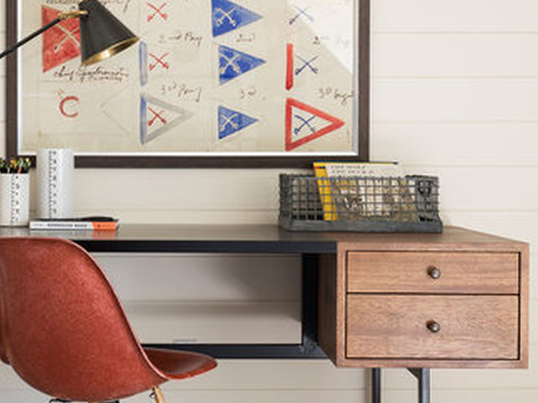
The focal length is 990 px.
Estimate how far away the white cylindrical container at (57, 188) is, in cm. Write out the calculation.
Opposite edges: (54, 148), (54, 219)
Physical size: about 18.9 cm
Apparent size = 219 - 148 = 71 px
Distance from the camera = focal length * physical size / apparent size = 990 * 18.9 / 71 = 263.5 cm
